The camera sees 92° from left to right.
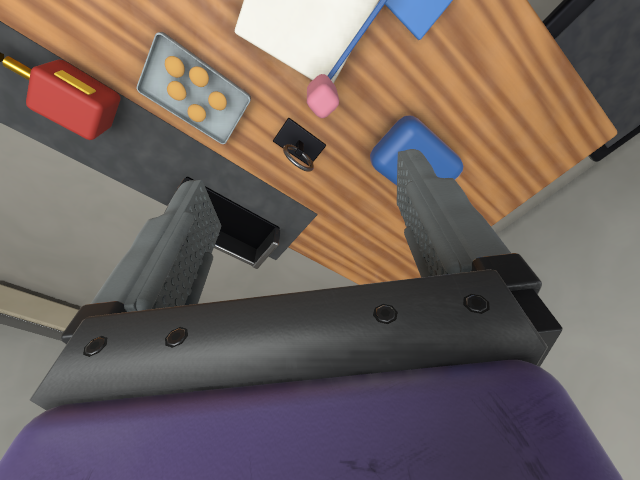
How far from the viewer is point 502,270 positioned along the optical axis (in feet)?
0.25

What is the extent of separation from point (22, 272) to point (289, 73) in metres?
2.38

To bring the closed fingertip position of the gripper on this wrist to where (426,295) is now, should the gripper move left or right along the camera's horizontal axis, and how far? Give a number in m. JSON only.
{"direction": "right", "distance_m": 0.030}

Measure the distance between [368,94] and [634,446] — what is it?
4.832ft

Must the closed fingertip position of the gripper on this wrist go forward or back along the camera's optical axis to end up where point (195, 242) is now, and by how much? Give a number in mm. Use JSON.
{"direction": "back", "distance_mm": 21}

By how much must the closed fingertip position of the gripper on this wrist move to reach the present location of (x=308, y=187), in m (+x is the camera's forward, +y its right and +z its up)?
(0.668, -0.022, 0.115)

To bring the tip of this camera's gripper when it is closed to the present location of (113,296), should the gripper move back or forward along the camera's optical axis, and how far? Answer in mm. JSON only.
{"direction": "back", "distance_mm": 61}

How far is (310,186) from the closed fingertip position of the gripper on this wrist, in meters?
0.68

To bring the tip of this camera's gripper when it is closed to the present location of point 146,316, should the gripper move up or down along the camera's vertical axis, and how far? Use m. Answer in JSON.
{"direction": "down", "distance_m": 0.041}

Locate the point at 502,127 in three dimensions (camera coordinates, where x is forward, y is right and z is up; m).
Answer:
(0.729, 0.429, 0.265)

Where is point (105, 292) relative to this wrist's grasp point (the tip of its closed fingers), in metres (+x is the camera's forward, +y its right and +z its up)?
(-0.059, -0.056, -0.039)

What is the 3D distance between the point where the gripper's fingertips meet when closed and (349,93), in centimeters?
60.3

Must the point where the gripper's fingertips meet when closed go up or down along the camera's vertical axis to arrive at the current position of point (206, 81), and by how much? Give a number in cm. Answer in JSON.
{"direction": "up", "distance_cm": 29.5}

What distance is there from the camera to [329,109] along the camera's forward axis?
0.54 meters

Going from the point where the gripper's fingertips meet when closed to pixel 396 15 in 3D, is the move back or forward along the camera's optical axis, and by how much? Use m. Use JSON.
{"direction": "forward", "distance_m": 0.428}

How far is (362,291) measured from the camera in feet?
0.22

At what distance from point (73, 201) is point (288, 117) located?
1.60 meters

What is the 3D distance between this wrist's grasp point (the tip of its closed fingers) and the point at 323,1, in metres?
0.56

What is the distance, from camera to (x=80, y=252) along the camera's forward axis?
1.91m

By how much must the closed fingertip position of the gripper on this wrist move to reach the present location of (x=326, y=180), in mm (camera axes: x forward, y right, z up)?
(656, 25, 131)
